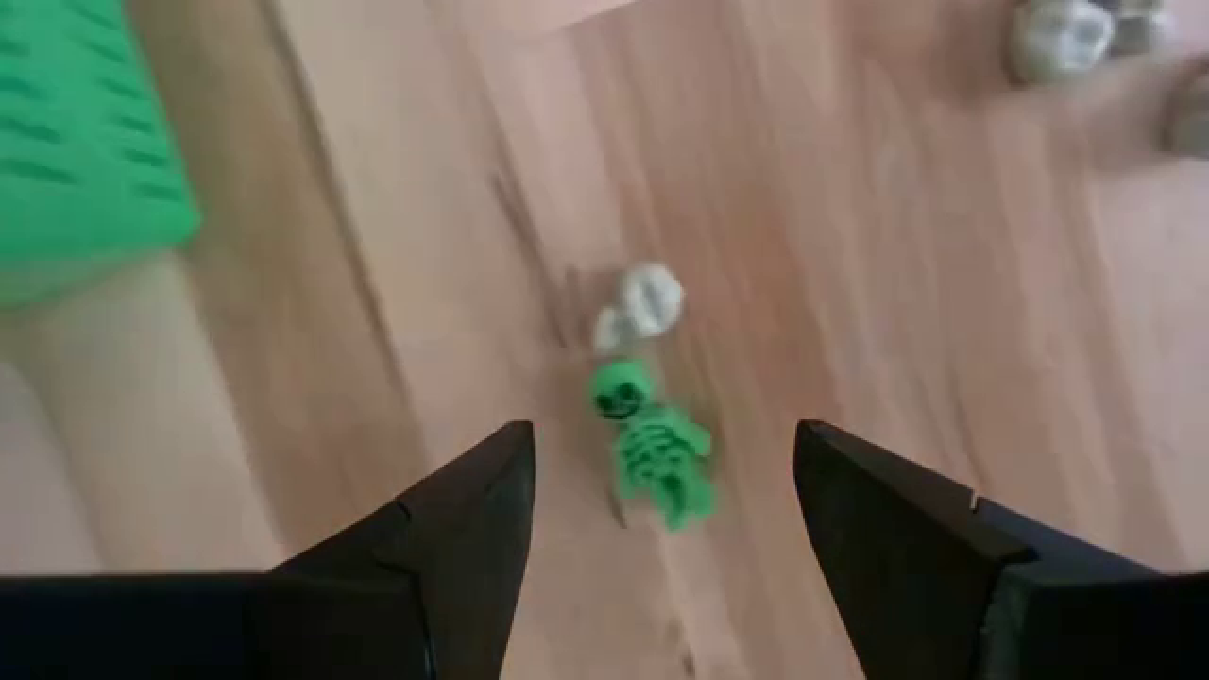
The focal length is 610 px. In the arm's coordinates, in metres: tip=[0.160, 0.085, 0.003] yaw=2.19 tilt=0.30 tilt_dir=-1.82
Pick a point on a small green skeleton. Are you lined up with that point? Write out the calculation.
Small green skeleton: pixel (662, 446)
Where the gripper would land: (679, 433)
Error right in the image ≈ -0.003 m
Error up in the image ≈ -0.003 m
Image right, in the arm's axes = (cos(yaw), sin(yaw)) = (cos(2.19), sin(2.19)) = (-0.580, 0.814)
Image up, in the arm's axes = (-sin(yaw), cos(yaw)) = (-0.814, -0.580)
Move = error right × image right + error up × image up = -0.003 × (-0.580, 0.814) + (-0.003) × (-0.814, -0.580) = (0.004, -0.001) m
Goal = tip + move = (0.160, 0.085) + (0.004, -0.001) = (0.164, 0.084) m
Distance to move = √(0.004² + (-0.001)²) = 0.004 m
Lined up (within 0.02 m)? 0.004 < 0.02, so yes
